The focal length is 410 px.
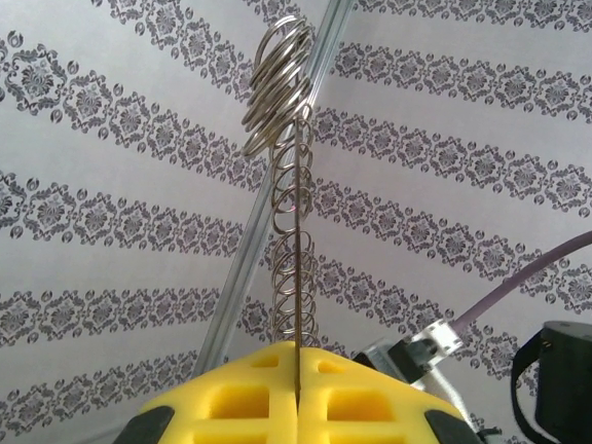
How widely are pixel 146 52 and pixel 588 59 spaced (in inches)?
25.08

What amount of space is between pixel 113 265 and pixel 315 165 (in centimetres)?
40.6

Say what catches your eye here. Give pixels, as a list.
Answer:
- keyring (295, 225)

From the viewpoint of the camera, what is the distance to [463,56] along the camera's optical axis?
0.685m

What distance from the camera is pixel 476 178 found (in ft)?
2.146

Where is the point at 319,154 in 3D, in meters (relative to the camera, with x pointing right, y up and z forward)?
(0.045, 0.132, 0.790)

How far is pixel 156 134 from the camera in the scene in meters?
0.559

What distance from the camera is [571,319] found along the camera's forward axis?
57.5cm

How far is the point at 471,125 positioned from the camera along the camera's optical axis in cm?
66.6

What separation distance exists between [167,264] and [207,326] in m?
0.208

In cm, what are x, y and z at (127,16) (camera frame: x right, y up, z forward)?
(-19.8, 24.1, 46.9)

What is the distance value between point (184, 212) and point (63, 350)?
0.258 metres

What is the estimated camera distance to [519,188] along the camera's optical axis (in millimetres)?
624

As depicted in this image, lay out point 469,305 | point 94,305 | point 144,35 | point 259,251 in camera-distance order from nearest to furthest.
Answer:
point 144,35
point 94,305
point 469,305
point 259,251

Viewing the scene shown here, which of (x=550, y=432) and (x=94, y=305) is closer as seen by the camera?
(x=550, y=432)

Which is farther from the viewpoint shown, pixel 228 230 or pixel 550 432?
pixel 228 230

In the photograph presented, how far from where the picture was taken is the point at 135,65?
0.497 meters

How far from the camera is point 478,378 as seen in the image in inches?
24.42
